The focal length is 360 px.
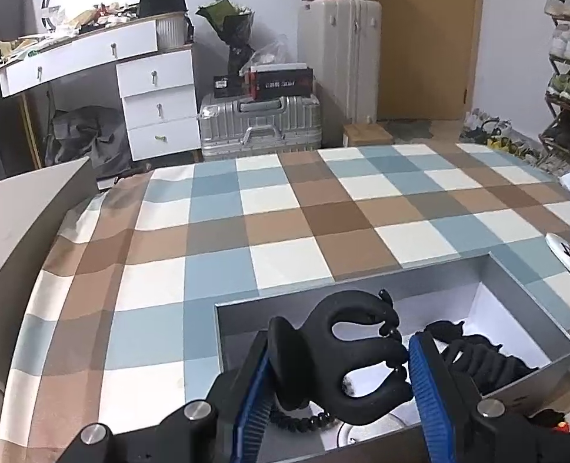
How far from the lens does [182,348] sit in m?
0.25

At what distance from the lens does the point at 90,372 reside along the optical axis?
0.746 feet

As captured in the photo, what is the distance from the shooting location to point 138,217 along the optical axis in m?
0.41

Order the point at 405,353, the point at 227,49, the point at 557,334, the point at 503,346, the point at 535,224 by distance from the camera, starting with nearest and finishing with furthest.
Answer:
the point at 405,353 → the point at 557,334 → the point at 503,346 → the point at 535,224 → the point at 227,49

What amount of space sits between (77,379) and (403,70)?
2253 mm

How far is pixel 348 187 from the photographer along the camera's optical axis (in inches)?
17.76

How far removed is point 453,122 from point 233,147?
161.5cm

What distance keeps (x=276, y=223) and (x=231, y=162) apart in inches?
7.83

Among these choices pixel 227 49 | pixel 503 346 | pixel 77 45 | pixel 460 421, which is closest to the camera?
pixel 460 421

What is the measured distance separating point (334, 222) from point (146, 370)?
0.24 m

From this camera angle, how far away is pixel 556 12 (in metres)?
1.03

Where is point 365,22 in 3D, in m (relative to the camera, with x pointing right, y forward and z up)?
(0.313, 1.372, 0.922)

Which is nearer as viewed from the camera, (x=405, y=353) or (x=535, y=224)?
(x=405, y=353)

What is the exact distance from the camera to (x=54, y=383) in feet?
0.71

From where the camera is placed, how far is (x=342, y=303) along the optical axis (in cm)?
12.3

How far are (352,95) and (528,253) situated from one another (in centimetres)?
138.8

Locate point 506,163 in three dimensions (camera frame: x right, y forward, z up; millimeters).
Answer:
(369, 522, 122)

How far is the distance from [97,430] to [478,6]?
2.63 metres

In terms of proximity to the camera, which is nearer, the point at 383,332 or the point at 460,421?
the point at 460,421

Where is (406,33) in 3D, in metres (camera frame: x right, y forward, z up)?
(0.684, 1.867, 1.212)

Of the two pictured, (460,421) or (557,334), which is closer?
(460,421)

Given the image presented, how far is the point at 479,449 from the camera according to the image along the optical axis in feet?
0.20

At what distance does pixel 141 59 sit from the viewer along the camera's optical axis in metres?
1.34
